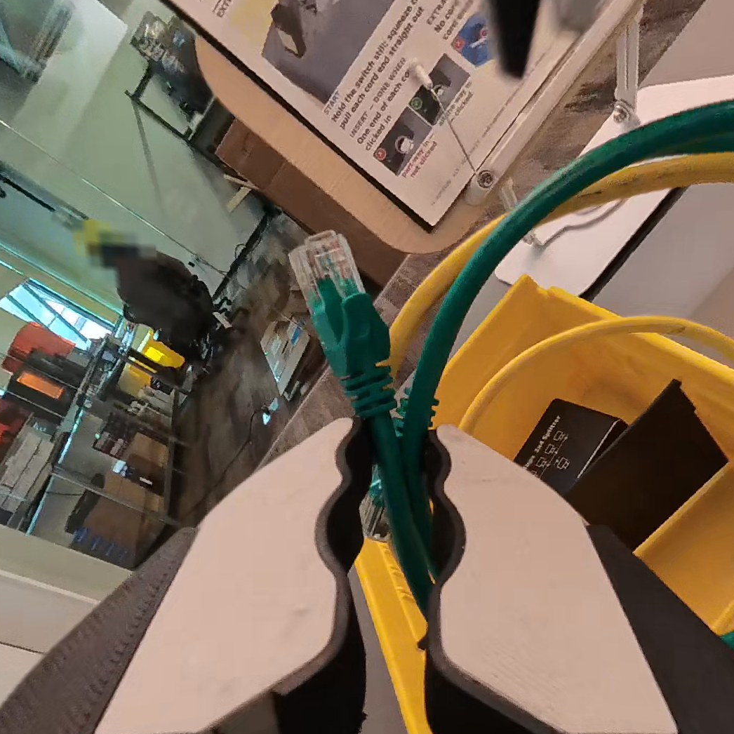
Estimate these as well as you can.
How far does the camera sit from pixel 566,191? -> 11.7 centimeters.
Pixel 391,314 closer than pixel 283,74? True or false? -> False.
Compute the depth of pixel 464,707 in camera coordinates. -> 6.2 centimeters.
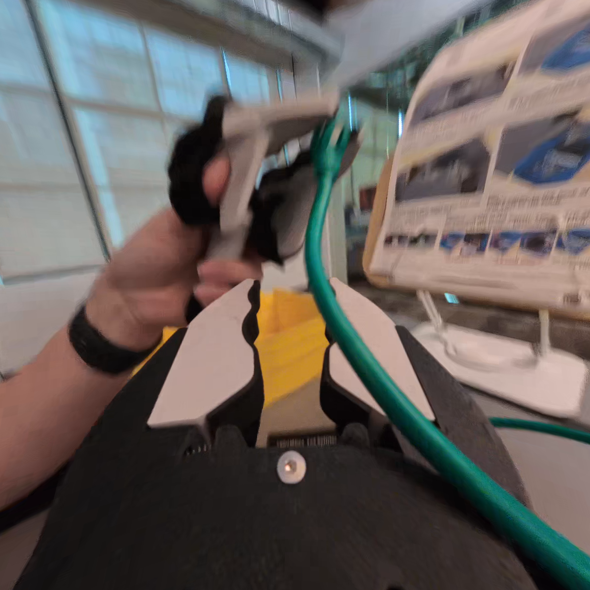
How far does the camera sit from pixel 491,327? -> 204.8 centimeters.
Pixel 93,391 closer than pixel 344,508? True or false? -> False.
Compute the depth of pixel 149,143 in camera coordinates. -> 242.5 centimeters.
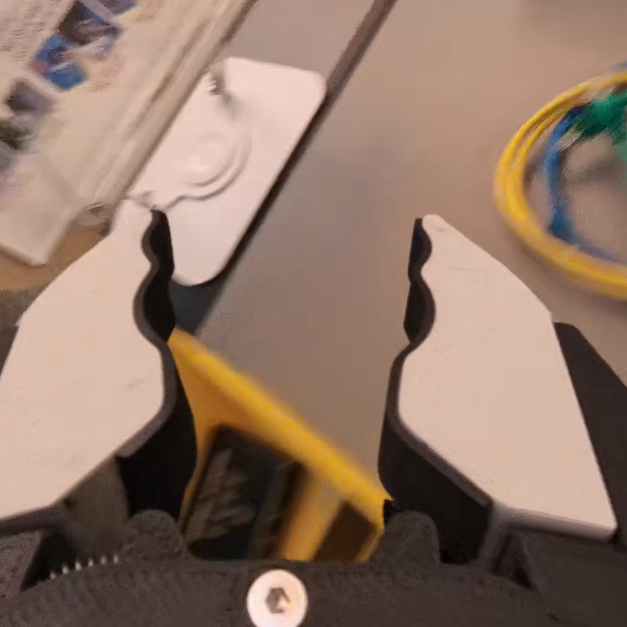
How far does the camera sit from pixel 490,110? -> 35.9 centimeters.
Pixel 431,221 closer than pixel 61,244? True or false? -> True.
Compute the depth of pixel 251,458 in camera coordinates. -> 33.8 centimeters.
